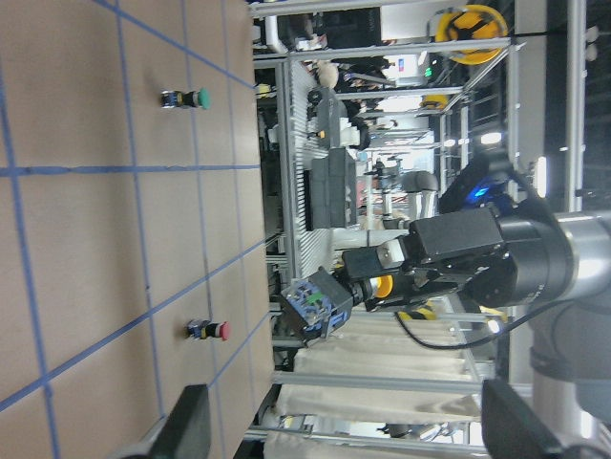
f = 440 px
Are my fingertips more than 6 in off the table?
Yes.
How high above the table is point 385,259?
Its height is 11.9 in.
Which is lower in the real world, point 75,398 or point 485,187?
It's point 75,398.
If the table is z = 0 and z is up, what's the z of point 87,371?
Its height is 0.0 in.
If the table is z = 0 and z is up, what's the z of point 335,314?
Its height is 10.4 in.
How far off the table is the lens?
The camera is at 14.5 in.
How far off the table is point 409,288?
Its height is 12.6 in.
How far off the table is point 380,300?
Its height is 11.6 in.
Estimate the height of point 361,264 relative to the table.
It's 11.0 in up.
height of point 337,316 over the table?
It's 10.4 in up.
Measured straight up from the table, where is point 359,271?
It's 11.0 in up.
